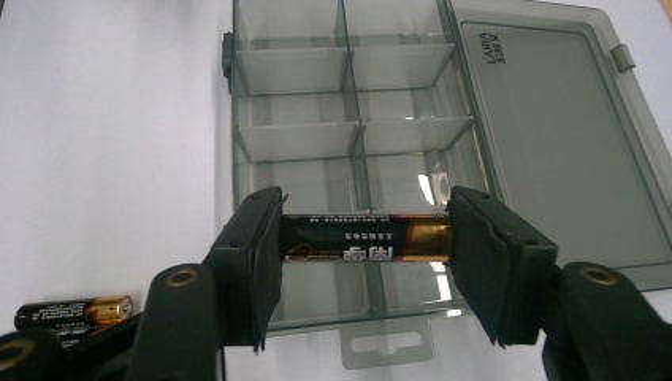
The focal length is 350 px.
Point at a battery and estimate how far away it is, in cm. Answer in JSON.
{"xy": [365, 240], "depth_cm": 8.4}
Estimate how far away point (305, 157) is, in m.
0.21
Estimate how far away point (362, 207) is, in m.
0.20
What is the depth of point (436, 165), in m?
0.22
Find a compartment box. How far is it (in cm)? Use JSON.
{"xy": [294, 61], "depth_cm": 20.0}
